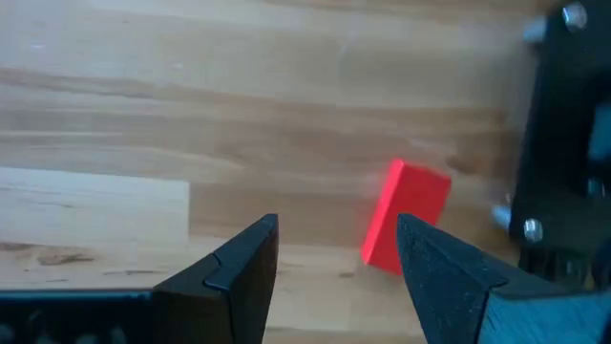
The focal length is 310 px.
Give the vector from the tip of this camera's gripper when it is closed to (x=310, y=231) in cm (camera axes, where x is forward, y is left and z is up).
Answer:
(8.0, 1.1, -1.7)

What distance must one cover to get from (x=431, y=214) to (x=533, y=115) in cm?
7.3

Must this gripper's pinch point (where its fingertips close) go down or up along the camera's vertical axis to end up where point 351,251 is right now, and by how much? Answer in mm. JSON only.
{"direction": "down", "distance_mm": 30}

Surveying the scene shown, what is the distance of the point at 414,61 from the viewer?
0.580 feet

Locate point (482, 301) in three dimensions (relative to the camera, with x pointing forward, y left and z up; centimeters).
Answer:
(6.1, -3.4, -2.6)

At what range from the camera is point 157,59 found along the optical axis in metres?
0.171

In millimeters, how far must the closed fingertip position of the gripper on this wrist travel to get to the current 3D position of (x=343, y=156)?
79

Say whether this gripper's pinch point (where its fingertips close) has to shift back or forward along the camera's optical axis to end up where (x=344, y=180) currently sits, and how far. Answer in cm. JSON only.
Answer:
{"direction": "forward", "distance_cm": 7.6}

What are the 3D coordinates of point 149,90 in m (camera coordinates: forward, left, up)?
(0.173, 0.091, 0.046)

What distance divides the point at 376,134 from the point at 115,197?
0.158m

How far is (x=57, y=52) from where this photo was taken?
6.61 inches

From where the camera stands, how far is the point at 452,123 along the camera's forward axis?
0.183 m

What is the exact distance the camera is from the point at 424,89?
17.9 centimetres

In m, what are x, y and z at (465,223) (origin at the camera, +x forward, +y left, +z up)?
(0.192, -0.095, -0.031)

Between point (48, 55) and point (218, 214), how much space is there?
0.415 ft

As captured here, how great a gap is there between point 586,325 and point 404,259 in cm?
5.7

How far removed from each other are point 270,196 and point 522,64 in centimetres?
16.7

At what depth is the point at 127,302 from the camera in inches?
1.40

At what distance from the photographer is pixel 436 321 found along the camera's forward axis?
0.259 feet

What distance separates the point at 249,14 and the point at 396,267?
0.165 m

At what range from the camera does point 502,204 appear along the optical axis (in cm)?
19.1

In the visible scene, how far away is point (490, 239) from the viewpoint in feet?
0.636

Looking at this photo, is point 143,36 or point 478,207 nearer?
point 143,36
